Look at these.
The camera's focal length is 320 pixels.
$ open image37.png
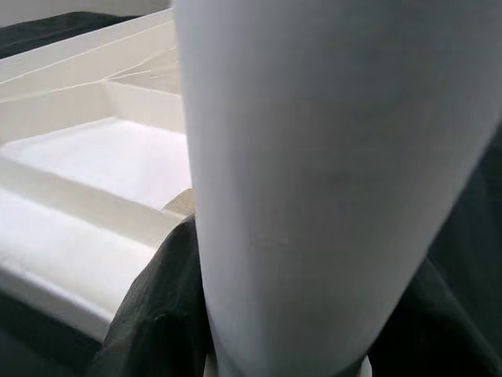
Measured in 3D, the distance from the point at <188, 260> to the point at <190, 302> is one centimetre.
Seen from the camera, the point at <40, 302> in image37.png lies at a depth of fourteen centimetres.
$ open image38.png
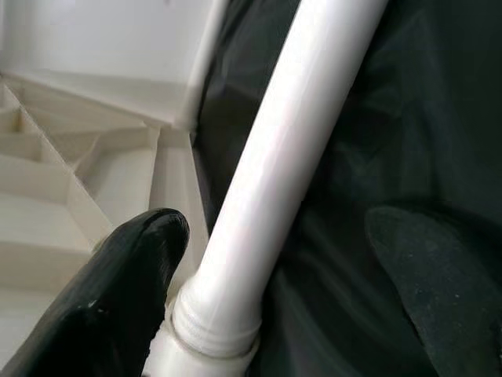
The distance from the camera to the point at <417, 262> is eight centimetres.
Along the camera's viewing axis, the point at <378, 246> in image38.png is nine centimetres out.
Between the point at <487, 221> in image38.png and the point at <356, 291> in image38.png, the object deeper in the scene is the point at <356, 291> in image38.png.
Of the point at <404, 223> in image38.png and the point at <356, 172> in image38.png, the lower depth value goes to the point at <404, 223> in image38.png.
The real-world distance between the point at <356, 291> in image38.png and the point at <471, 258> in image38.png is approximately five centimetres.
